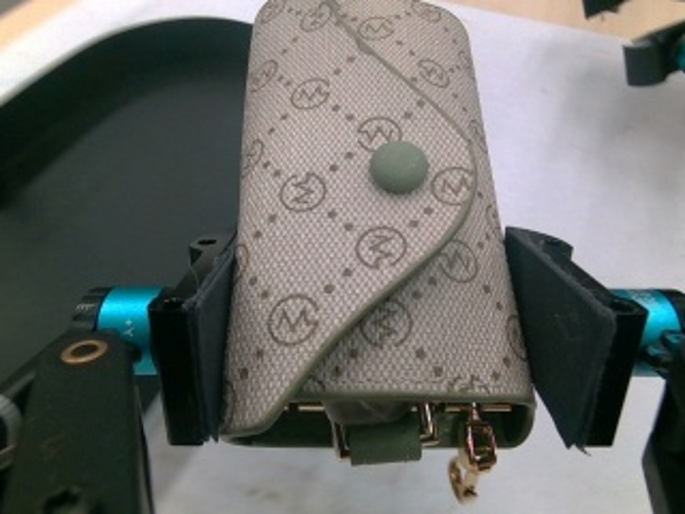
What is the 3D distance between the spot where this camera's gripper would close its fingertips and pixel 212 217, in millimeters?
134

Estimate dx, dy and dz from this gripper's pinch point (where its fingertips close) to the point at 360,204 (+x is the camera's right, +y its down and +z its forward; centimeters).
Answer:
(-0.5, -1.5, -3.4)

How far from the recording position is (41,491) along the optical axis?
1.71 inches

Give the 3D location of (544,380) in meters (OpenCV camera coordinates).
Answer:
(0.035, 0.021, 0.081)

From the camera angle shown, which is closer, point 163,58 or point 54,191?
point 54,191

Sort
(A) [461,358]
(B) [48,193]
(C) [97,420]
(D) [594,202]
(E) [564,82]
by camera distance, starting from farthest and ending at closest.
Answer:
(E) [564,82] → (D) [594,202] → (B) [48,193] → (A) [461,358] → (C) [97,420]

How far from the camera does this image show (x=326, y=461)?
167 millimetres

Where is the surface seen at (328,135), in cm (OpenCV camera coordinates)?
(-0.3, -2.2, 8.5)

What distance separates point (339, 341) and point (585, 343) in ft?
0.12

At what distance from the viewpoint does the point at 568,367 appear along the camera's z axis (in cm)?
7.5

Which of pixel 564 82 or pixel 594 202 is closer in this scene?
pixel 594 202

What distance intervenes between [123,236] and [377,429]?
180 mm

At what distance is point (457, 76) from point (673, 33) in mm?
188

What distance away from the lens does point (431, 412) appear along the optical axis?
0.08 m

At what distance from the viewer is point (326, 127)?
0.283 feet

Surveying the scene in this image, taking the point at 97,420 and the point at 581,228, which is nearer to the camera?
the point at 97,420

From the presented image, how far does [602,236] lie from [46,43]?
37.0 centimetres

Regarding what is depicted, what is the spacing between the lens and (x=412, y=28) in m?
0.10

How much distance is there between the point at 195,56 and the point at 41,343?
186 millimetres

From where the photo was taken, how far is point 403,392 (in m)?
0.07

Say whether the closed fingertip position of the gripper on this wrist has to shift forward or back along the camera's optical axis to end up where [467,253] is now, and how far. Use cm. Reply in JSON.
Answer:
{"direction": "back", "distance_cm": 3.1}

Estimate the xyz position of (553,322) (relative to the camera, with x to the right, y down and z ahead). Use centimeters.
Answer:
(3.6, 1.1, 7.9)

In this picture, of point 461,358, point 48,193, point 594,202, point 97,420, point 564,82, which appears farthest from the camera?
point 564,82

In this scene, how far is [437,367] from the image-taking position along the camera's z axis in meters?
0.07

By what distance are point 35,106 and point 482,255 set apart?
0.831 feet

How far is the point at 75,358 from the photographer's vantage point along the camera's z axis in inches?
2.46

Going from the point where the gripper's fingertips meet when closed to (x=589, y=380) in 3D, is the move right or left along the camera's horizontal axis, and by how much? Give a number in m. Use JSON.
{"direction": "right", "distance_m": 0.029}
